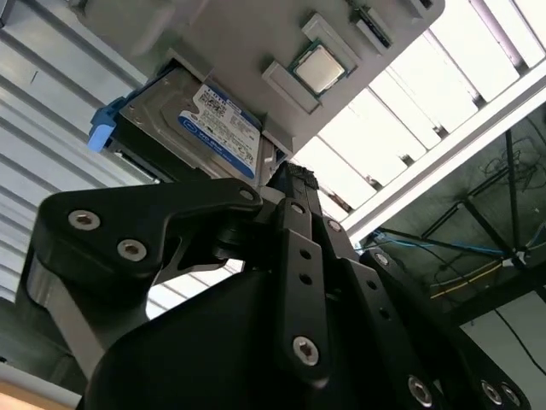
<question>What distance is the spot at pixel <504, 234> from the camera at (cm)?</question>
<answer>135 centimetres</answer>
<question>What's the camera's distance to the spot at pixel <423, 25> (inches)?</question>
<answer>11 inches</answer>
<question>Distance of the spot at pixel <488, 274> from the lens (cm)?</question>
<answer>145 centimetres</answer>
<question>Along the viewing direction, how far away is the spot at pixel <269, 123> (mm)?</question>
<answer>297 millimetres</answer>
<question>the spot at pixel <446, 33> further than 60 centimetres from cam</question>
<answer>No</answer>
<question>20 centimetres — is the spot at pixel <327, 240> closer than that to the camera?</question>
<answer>Yes</answer>
